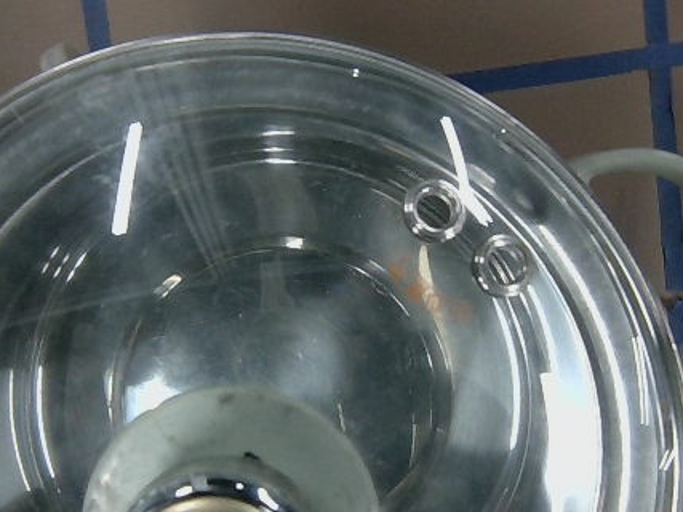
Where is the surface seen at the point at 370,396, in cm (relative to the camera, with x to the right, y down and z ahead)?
(1.0, 4.8, 25.3)

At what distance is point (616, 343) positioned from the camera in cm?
20.5

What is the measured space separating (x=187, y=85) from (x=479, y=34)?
0.169 m

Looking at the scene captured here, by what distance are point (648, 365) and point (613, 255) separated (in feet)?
0.108

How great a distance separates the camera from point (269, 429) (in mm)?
165

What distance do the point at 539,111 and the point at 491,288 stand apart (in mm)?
133

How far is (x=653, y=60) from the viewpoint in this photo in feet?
1.072

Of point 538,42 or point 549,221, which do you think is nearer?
point 549,221

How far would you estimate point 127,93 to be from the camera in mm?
201

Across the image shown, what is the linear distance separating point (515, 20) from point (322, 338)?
17.0 cm

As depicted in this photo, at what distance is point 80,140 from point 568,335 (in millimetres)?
147

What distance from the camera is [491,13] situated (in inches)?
12.88

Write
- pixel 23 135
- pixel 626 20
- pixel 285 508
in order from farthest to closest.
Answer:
pixel 626 20
pixel 23 135
pixel 285 508

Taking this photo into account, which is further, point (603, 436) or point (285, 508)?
point (603, 436)

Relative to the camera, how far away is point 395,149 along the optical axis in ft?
0.692

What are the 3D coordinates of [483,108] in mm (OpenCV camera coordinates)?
(37, -38, 195)

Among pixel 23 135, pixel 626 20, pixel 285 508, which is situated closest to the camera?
pixel 285 508

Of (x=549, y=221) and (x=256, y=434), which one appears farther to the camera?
(x=549, y=221)

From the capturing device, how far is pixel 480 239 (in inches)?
8.56

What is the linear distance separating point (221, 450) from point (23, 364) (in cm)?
10.5

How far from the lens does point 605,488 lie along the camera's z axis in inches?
8.30

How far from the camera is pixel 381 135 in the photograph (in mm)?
209

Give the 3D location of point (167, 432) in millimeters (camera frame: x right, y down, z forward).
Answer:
(-39, 40, 165)
